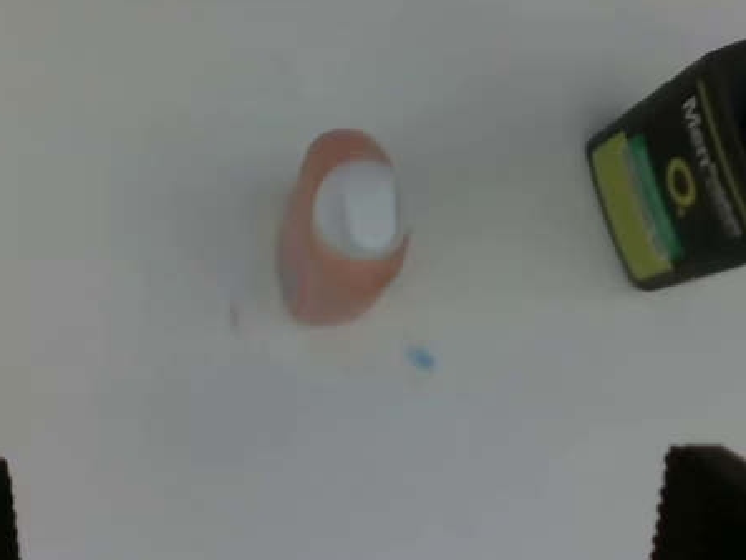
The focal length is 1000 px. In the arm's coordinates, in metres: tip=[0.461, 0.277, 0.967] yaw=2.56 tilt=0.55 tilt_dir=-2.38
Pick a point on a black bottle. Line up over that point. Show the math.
Black bottle: pixel (712, 171)
Going straight down, the gripper lands at: (220, 408)
Gap right in the image ≈ 0.147 m
Gap up in the image ≈ 0.074 m
Image right, in the arm's axes = (cos(yaw), sin(yaw)) = (cos(2.56), sin(2.56)) = (-0.836, 0.549)
Image up, in the arm's axes = (-sin(yaw), cos(yaw)) = (-0.549, -0.836)
Move = gap right × image right + gap up × image up = 0.147 × (-0.836, 0.549) + 0.074 × (-0.549, -0.836) = (-0.164, 0.019) m
Goal = tip + move = (0.461, 0.277) + (-0.164, 0.019) = (0.297, 0.296) m
Distance to move = √((-0.164)² + 0.019²) = 0.165 m
Lined up already (within 0.02 m)? 0.165 ≥ 0.02, so no
